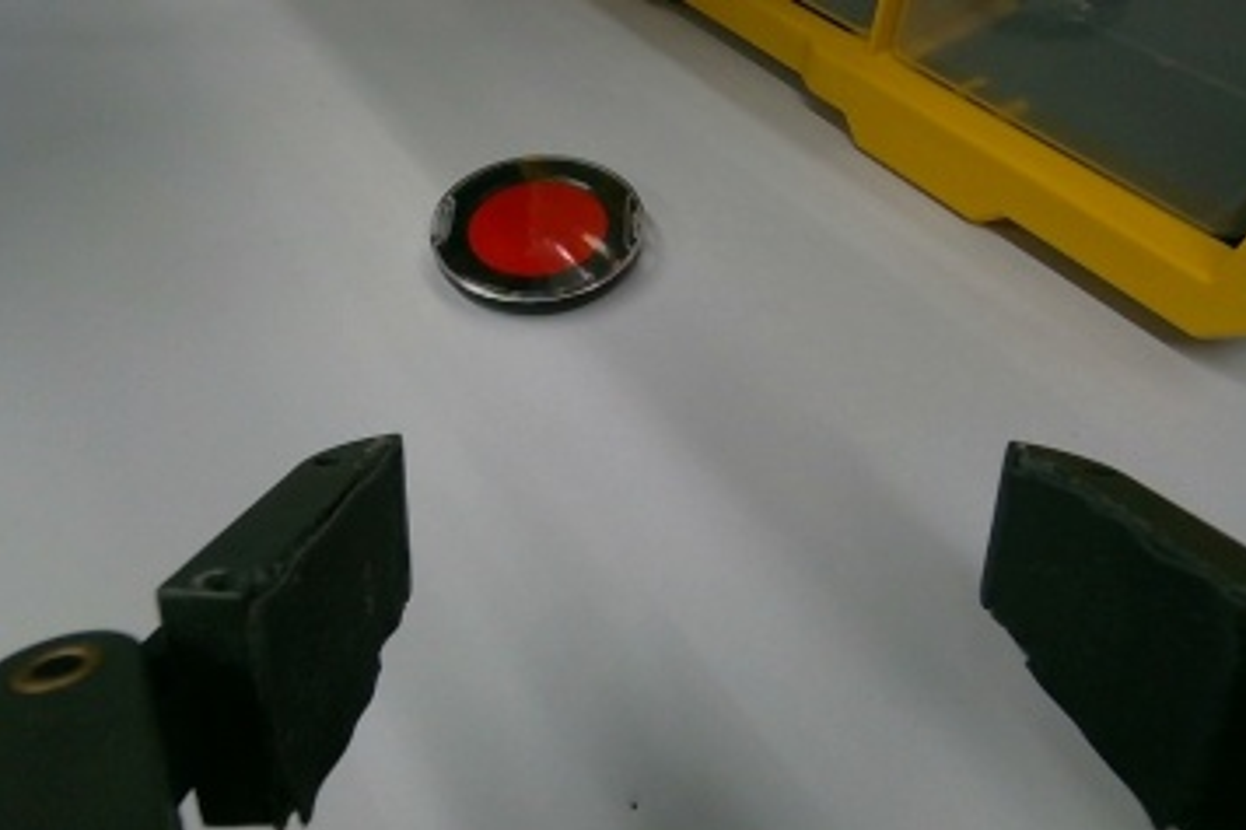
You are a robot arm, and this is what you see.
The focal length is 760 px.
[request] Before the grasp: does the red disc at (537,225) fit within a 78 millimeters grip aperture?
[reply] yes
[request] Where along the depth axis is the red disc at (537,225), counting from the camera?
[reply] ~8.6 inches
